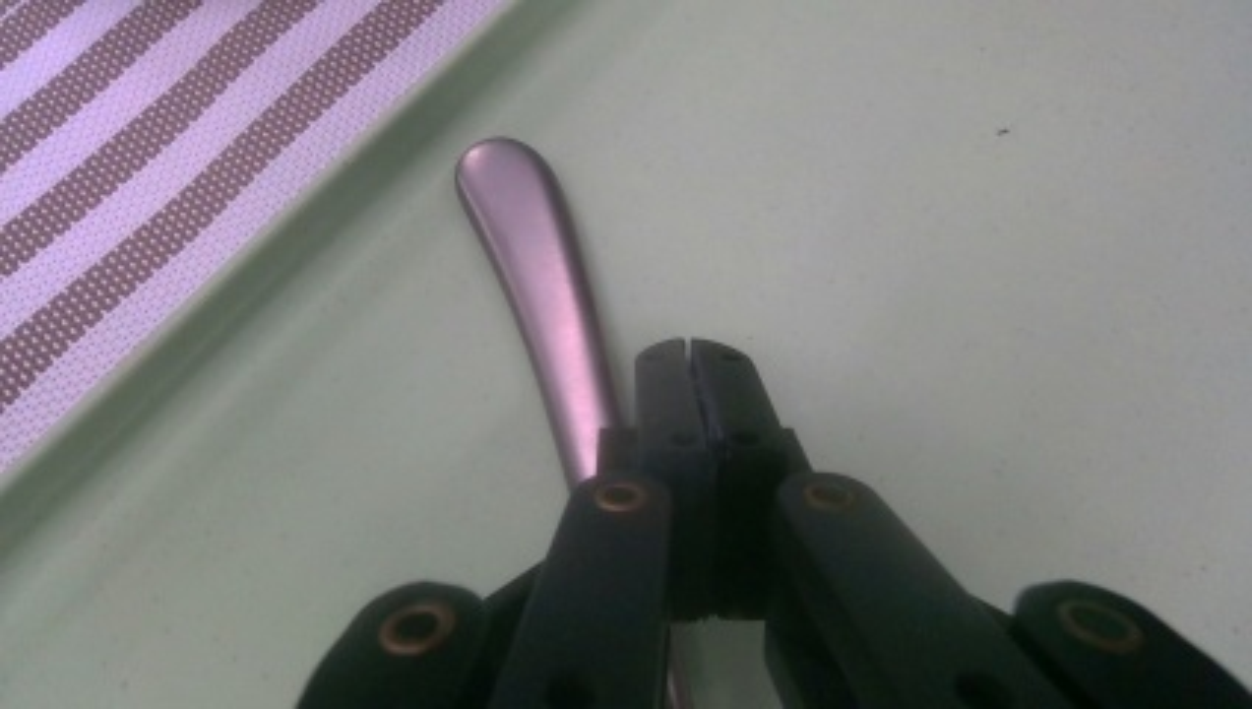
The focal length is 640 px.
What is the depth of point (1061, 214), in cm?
12.6
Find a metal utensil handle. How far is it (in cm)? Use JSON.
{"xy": [535, 282], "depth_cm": 11.9}
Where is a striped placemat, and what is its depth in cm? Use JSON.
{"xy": [134, 163], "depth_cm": 13.5}
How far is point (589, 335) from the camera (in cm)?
11.6
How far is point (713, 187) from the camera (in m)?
0.13
